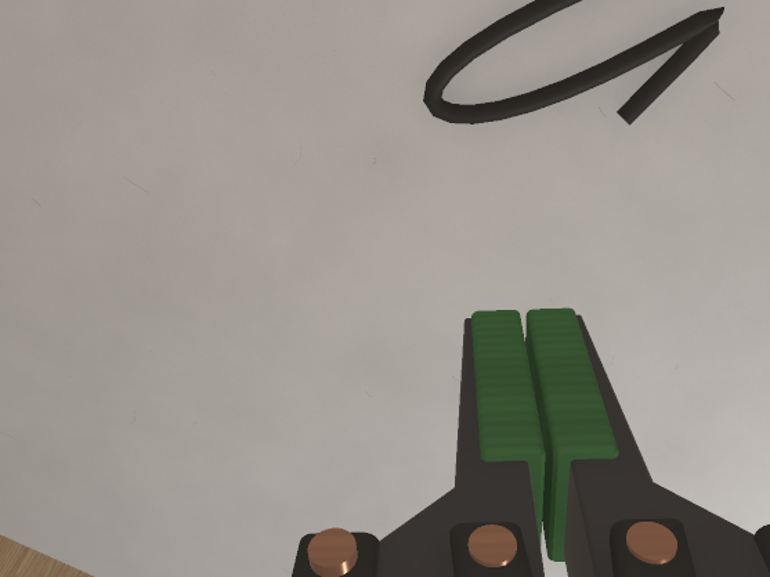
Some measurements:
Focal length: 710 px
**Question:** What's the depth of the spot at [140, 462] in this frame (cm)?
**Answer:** 35.3 cm

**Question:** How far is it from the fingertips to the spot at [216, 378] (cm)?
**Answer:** 24.4 cm

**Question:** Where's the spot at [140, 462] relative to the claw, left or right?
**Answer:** left

